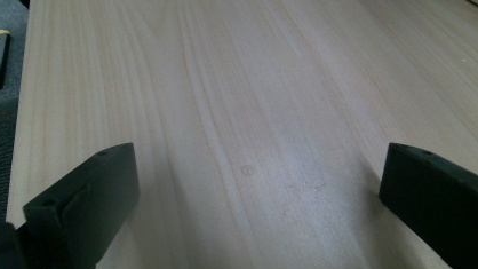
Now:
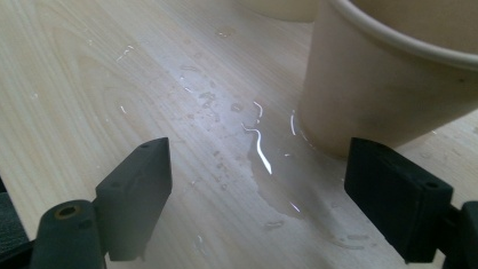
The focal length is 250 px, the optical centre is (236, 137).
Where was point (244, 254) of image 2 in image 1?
out of view
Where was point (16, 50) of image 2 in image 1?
out of view
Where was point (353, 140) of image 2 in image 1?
on the gripper
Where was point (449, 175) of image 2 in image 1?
out of view
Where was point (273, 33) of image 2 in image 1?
out of view
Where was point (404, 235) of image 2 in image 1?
on the gripper
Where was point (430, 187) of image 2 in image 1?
on the gripper
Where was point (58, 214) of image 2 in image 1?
on the gripper
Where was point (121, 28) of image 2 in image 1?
out of view
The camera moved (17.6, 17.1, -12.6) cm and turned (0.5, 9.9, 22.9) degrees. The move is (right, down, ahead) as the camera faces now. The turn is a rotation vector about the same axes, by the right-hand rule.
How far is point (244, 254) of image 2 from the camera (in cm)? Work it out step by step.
In image 1: out of view, so can't triangulate
Depth ≈ 11.3 cm
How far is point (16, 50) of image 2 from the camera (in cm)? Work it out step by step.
In image 1: out of view, so can't triangulate
Depth ≈ 17.6 cm
